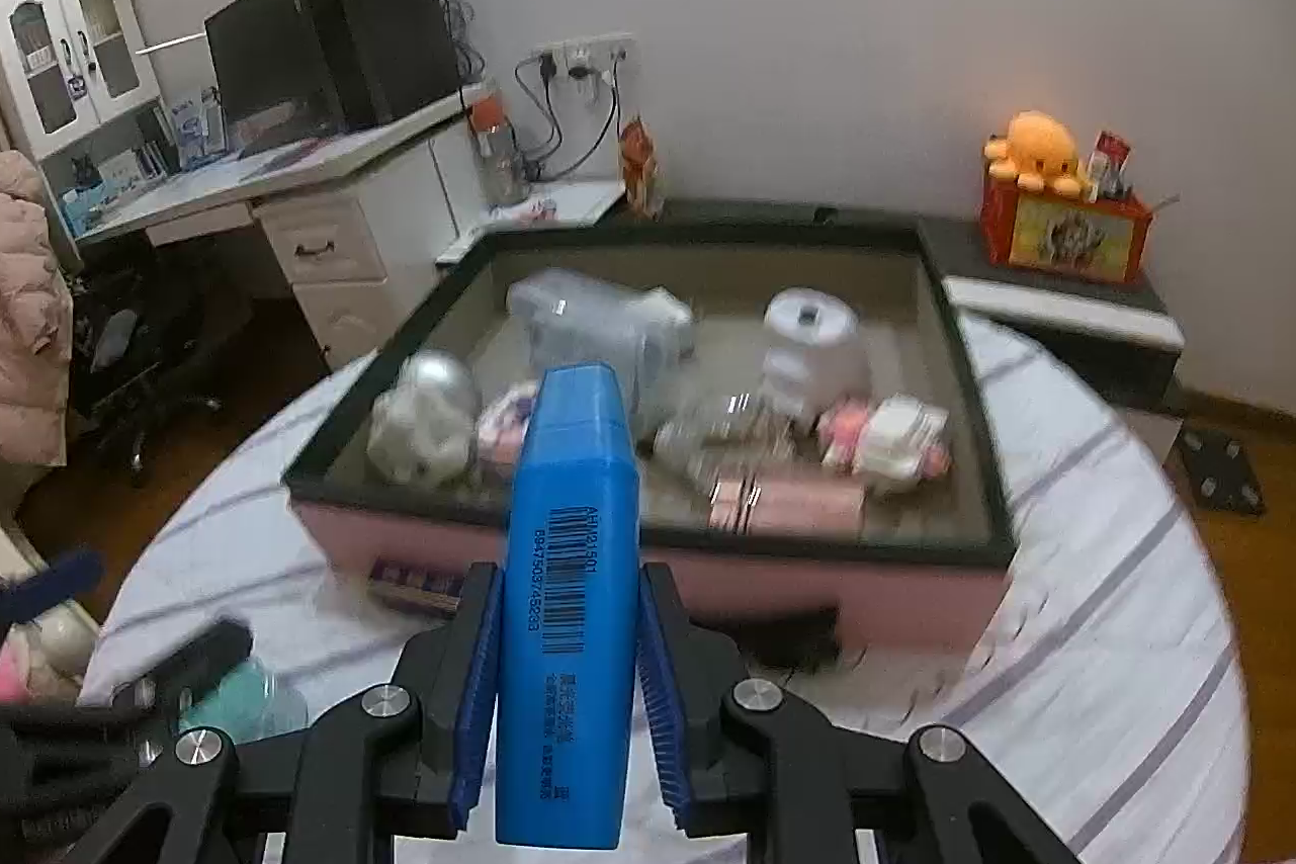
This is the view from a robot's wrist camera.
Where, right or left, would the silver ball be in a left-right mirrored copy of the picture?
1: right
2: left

1

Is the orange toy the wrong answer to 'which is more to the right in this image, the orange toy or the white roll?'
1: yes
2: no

2

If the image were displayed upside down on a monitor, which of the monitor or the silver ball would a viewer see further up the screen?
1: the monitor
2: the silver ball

2

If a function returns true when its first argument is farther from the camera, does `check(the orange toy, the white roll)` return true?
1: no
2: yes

2

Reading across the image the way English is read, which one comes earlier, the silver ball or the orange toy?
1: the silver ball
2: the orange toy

1

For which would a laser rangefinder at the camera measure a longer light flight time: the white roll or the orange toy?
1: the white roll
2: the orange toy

2

